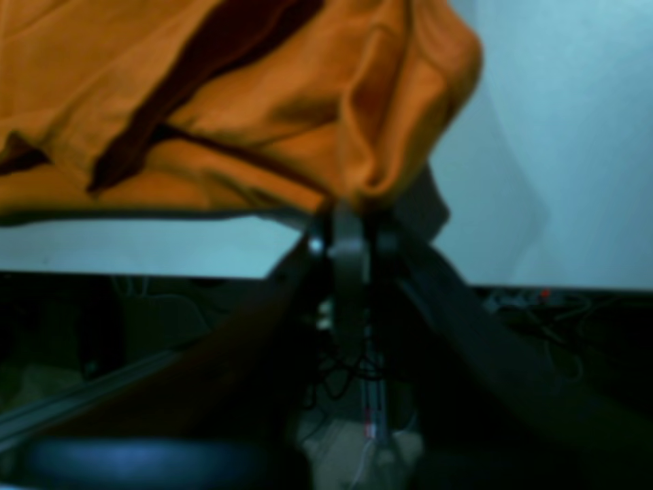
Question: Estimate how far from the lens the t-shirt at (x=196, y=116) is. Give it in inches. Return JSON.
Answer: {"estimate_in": 5.8}

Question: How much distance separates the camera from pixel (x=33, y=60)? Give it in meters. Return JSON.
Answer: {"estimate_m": 0.210}

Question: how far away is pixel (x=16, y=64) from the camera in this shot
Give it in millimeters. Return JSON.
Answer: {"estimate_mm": 217}

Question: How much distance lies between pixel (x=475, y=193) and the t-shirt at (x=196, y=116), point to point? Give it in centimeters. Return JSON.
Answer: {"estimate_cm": 10.7}

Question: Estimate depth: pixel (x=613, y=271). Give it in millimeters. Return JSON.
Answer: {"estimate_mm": 105}

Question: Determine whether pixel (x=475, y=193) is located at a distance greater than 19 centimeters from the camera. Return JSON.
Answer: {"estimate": false}

